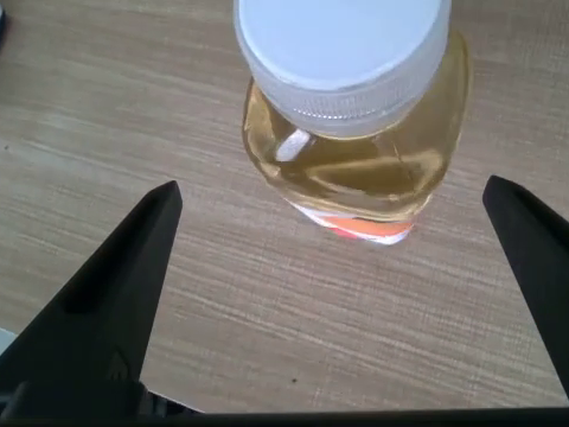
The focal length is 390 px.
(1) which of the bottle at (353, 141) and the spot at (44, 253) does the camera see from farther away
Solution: The spot at (44, 253)
